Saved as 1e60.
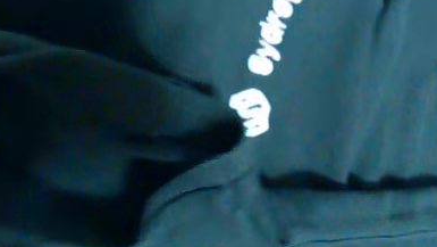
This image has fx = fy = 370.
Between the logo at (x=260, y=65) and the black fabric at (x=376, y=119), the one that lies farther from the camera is the black fabric.
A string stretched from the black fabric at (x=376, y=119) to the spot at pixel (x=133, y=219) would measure 7 inches.
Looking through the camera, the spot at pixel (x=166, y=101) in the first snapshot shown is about 7 inches away.
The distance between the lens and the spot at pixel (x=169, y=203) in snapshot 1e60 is 7 inches.
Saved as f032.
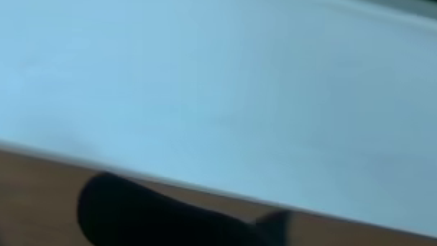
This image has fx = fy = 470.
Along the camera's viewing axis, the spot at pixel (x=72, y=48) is 25 inches out.
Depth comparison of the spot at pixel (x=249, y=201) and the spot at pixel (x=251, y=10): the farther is the spot at pixel (x=249, y=201).
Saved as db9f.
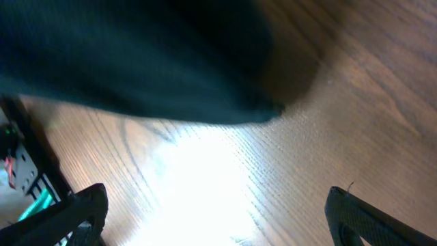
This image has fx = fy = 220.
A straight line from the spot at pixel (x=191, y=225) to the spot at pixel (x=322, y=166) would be 7 inches long.
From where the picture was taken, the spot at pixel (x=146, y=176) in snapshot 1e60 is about 7 inches away.
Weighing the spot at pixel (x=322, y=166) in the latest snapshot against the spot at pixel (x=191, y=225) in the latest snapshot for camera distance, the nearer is the spot at pixel (x=322, y=166) in the latest snapshot.
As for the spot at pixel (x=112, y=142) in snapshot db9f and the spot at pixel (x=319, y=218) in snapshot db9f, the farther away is the spot at pixel (x=112, y=142) in snapshot db9f.
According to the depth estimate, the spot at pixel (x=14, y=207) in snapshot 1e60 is 5 inches from the camera.
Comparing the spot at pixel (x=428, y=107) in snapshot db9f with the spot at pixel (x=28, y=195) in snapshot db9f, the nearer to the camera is the spot at pixel (x=428, y=107) in snapshot db9f.
